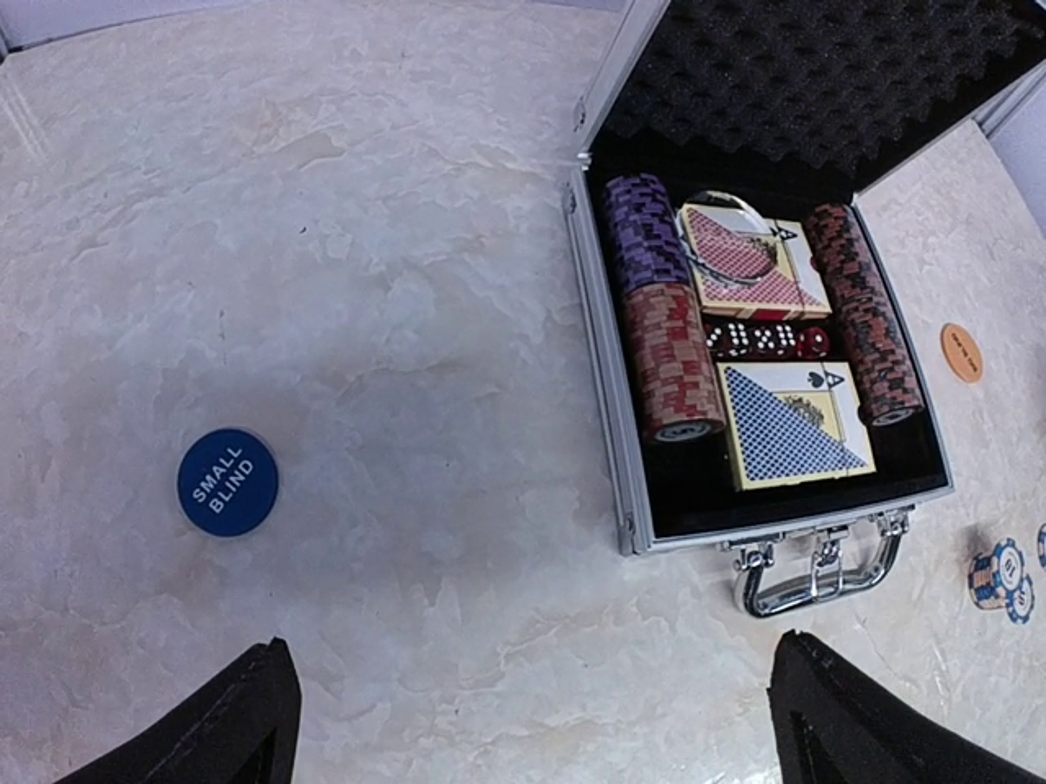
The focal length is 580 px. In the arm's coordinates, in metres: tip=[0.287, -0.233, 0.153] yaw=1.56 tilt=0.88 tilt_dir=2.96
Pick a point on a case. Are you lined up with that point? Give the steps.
Case: pixel (786, 105)
Going straight down, the gripper lands at: (461, 650)
Error right in the image ≈ 0.157 m
Error up in the image ≈ 0.256 m
Image right, in the arm's axes = (cos(yaw), sin(yaw)) = (cos(1.56), sin(1.56)) = (0.011, 1.000)
Image up, in the arm's axes = (-sin(yaw), cos(yaw)) = (-1.000, 0.011)
Move = error right × image right + error up × image up = 0.157 × (0.011, 1.000) + 0.256 × (-1.000, 0.011) = (-0.254, 0.160) m
Target = tip + move = (0.287, -0.233) + (-0.254, 0.160) = (0.033, -0.073) m
Length of the move = √((-0.254)² + 0.160²) = 0.300 m
Lined up (within 0.02 m)? 0.300 ≥ 0.02, so no
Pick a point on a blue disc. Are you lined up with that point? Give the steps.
Blue disc: pixel (226, 474)
Going straight down, the gripper lands at: (461, 650)
Error right in the image ≈ -0.107 m
Error up in the image ≈ 0.071 m
Image right, in the arm's axes = (cos(yaw), sin(yaw)) = (cos(1.56), sin(1.56)) = (0.011, 1.000)
Image up, in the arm's axes = (-sin(yaw), cos(yaw)) = (-1.000, 0.011)
Move = error right × image right + error up × image up = -0.107 × (0.011, 1.000) + 0.071 × (-1.000, 0.011) = (-0.072, -0.106) m
Target = tip + move = (0.287, -0.233) + (-0.072, -0.106) = (0.215, -0.339) m
Length of the move = √((-0.072)² + (-0.106)²) = 0.128 m
Lined up (within 0.02 m)? 0.128 ≥ 0.02, so no
